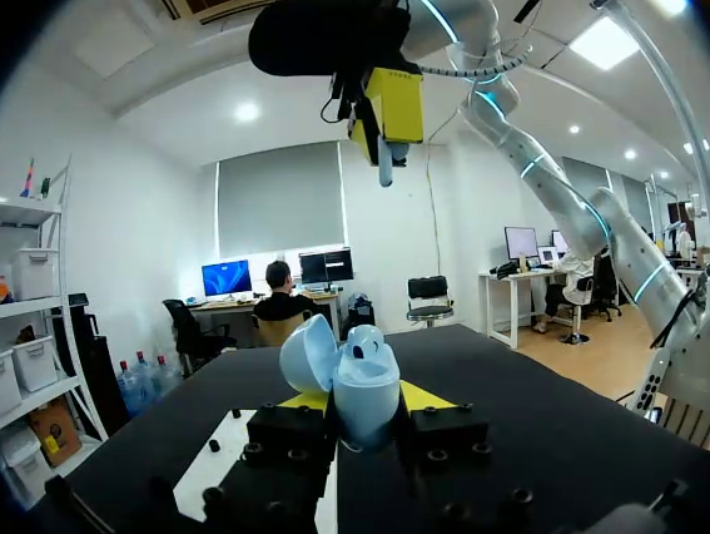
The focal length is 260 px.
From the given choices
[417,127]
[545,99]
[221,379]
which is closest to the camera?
[417,127]

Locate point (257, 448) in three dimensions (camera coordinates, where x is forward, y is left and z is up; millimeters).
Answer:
(62, 31, -54)

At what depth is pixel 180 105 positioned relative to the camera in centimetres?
159.7

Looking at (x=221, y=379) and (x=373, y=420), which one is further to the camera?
(x=221, y=379)

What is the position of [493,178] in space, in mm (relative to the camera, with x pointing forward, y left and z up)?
(2615, -1579, 1041)

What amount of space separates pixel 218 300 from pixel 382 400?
9.780ft

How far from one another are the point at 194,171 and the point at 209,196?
43.8cm

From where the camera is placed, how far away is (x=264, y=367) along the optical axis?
1.680 feet

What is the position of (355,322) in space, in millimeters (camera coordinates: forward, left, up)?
(2545, 1, -544)

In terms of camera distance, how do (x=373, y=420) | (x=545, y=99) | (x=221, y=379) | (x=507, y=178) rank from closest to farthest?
(x=373, y=420), (x=221, y=379), (x=545, y=99), (x=507, y=178)

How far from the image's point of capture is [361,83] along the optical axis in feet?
0.498

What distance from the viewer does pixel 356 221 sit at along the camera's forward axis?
2782 mm

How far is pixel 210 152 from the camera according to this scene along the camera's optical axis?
2558 millimetres

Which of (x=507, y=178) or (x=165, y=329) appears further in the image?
(x=507, y=178)

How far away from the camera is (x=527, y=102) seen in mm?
1841

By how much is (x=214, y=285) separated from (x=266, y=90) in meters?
2.058

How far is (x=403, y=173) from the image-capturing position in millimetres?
2817

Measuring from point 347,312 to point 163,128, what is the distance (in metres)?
2.725

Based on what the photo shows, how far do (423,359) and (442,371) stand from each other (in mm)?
75

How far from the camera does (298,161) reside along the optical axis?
2.854 m

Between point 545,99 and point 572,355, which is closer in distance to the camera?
point 572,355

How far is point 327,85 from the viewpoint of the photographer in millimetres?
1857

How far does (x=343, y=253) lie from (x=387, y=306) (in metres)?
0.735
